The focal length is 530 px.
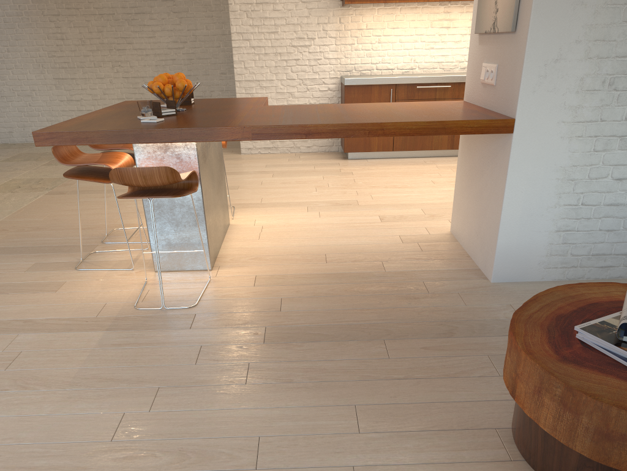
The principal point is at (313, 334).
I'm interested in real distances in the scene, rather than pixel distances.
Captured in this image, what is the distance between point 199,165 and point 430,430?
6.91ft

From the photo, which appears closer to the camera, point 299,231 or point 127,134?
point 127,134

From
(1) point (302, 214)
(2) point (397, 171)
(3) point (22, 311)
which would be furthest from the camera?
(2) point (397, 171)

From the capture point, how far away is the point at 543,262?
10.3ft

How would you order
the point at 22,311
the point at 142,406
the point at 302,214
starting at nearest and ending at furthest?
the point at 142,406 < the point at 22,311 < the point at 302,214

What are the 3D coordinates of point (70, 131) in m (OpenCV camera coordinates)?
(-1.25, -1.05, 2.75)

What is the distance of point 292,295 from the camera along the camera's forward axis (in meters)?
3.11

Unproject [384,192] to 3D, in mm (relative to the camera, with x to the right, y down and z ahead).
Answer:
(685, -1383, 5173)

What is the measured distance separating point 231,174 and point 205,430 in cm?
459

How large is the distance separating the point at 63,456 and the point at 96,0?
794 cm

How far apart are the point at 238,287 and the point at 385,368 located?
122 centimetres

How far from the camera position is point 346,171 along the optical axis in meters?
6.04

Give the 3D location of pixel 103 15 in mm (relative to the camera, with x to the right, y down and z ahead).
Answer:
(-3002, -4575, 7641)

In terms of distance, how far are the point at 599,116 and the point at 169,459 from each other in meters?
2.69

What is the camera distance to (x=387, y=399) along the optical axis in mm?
2187

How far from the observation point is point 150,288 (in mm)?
3245

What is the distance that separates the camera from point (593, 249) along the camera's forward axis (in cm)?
312

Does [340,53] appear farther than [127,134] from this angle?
Yes

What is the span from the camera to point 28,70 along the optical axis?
7950 mm

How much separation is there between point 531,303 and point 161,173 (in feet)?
6.06

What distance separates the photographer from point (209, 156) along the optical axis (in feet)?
11.5

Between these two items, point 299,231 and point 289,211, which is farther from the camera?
point 289,211

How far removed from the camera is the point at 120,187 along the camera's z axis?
5.61 metres
